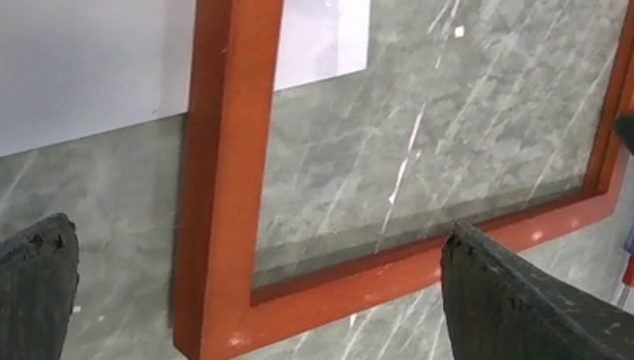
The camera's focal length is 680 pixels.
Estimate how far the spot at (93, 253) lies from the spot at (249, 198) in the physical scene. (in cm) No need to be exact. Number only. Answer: 6
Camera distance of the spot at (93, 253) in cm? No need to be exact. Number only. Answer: 23
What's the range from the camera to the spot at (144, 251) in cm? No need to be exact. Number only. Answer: 24
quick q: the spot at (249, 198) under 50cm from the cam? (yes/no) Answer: yes
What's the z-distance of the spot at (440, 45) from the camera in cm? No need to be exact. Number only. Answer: 32
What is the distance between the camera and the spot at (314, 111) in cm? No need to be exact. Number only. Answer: 28
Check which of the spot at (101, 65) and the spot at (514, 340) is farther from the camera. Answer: spot at (101, 65)
